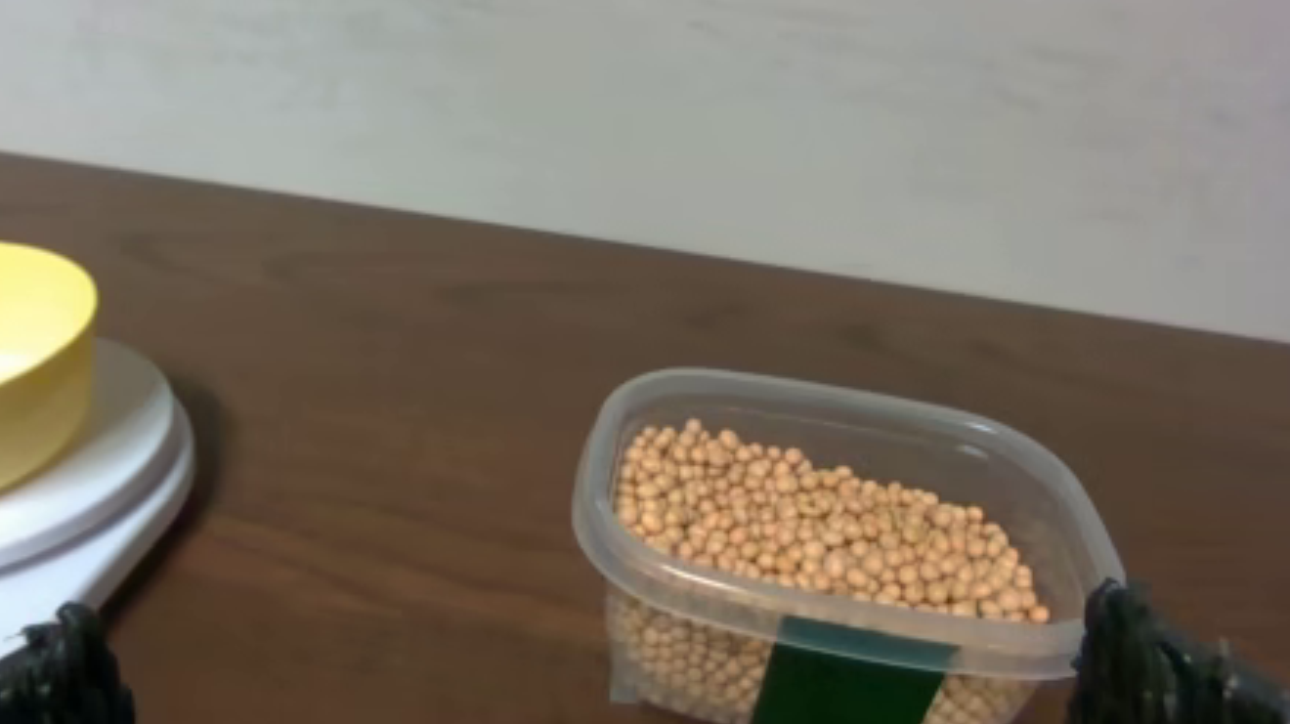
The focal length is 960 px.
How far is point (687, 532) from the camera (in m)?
0.292
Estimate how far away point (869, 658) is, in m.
0.249
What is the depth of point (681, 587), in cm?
25.3
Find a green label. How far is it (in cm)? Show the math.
Location: (839, 710)
Edges: (770, 669), (921, 716)
Size in pixels = √((921 - 770)² + (716 - 669)²) = 158 px
Actual size ≈ 4.4 cm
Distance from the camera = focal length · actual size / size in pixels = 960 · 4.4 / 158 = 26.7 cm
